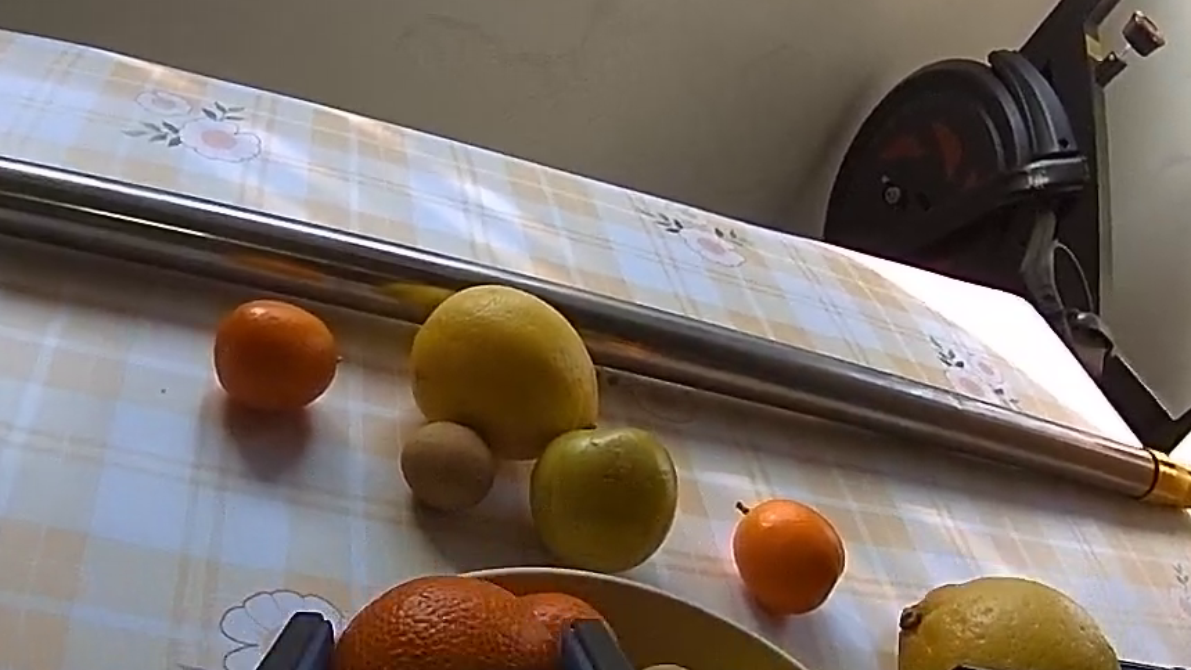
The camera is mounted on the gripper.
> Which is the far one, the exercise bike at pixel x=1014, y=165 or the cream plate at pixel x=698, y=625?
the exercise bike
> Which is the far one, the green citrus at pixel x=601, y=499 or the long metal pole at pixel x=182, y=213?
the long metal pole
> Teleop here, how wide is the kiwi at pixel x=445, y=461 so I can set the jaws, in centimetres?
~3 cm
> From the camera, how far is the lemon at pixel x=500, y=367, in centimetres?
~33 cm
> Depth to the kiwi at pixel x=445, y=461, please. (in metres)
~0.32 m
